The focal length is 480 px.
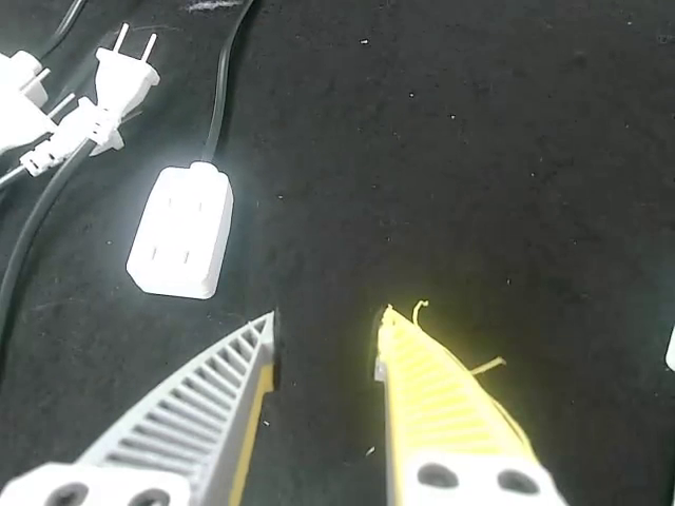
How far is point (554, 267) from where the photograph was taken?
0.20m

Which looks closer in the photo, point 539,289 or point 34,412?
point 34,412

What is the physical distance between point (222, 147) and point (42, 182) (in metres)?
0.08

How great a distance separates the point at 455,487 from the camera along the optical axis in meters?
0.07

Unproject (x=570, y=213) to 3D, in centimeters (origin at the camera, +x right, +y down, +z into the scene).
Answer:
(10.6, -1.4, 20.9)

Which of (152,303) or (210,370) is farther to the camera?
(152,303)

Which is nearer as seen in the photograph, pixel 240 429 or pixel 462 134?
pixel 240 429

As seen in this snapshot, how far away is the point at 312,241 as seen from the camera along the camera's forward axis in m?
0.20

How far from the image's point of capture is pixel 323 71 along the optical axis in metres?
0.24

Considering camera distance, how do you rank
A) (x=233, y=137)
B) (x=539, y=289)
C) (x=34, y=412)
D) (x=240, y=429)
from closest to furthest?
1. (x=240, y=429)
2. (x=34, y=412)
3. (x=539, y=289)
4. (x=233, y=137)

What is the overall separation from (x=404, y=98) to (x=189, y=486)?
0.20 m

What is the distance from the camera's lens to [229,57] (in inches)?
9.19

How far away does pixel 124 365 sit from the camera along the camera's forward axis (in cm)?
17.7

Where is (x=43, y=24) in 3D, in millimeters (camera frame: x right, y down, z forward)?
(-142, -112, 243)

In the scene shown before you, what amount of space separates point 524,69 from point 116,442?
0.24 m

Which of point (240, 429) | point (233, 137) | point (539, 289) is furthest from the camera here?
point (233, 137)

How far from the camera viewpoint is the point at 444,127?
226mm

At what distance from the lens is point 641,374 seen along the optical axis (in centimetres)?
18.2

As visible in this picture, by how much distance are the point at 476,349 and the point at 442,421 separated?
9.8 cm

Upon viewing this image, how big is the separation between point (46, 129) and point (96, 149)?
2.2 centimetres

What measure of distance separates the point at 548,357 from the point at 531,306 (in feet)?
0.07

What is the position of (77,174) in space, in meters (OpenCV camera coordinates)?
(-0.107, -0.031, 0.208)

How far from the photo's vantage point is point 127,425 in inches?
3.38
